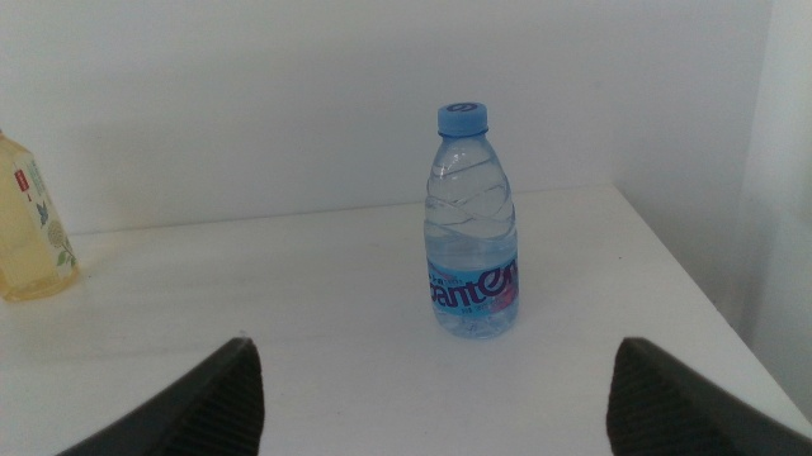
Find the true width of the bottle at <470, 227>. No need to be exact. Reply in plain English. I'd estimate 59 mm.
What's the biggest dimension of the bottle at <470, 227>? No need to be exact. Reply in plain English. Around 162 mm long.
